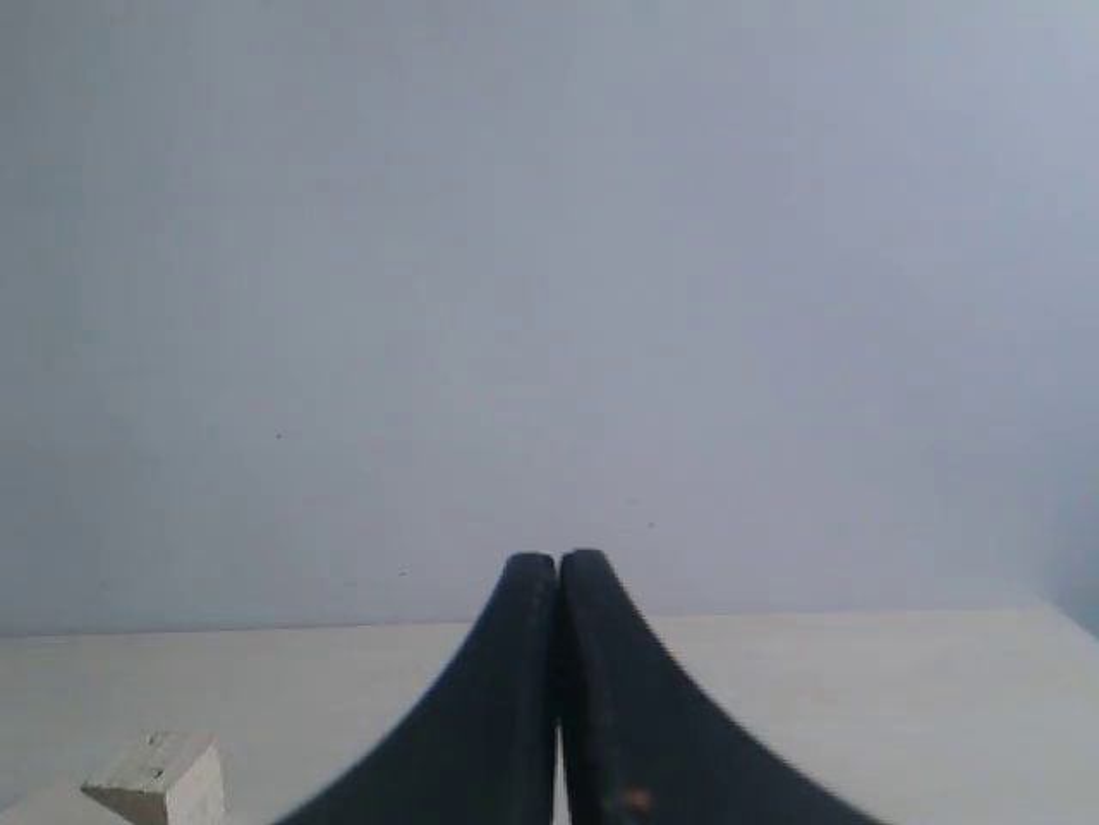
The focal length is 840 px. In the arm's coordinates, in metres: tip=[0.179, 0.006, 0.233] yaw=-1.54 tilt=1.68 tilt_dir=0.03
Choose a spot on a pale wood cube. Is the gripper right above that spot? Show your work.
Pale wood cube: pixel (165, 781)
Going straight down, the gripper lands: below the image
Error right in the image ≈ -0.198 m
Error up in the image ≈ 0.267 m
Image right, in the arm's axes = (cos(yaw), sin(yaw)) = (cos(-1.54), sin(-1.54)) = (0.031, -1.000)
Image up, in the arm's axes = (-sin(yaw), cos(yaw)) = (1.000, 0.031)
Move = error right * image right + error up * image up = -0.198 * (0.031, -1.000) + 0.267 * (1.000, 0.031) = (0.261, 0.206) m
New position = tip + move = (0.179, 0.006) + (0.261, 0.206) = (0.440, 0.212) m
Distance to move = sqrt(0.261^2 + 0.206^2) = 0.333 m
Lined up (within 0.02 m)? 0.333 >= 0.02, so no
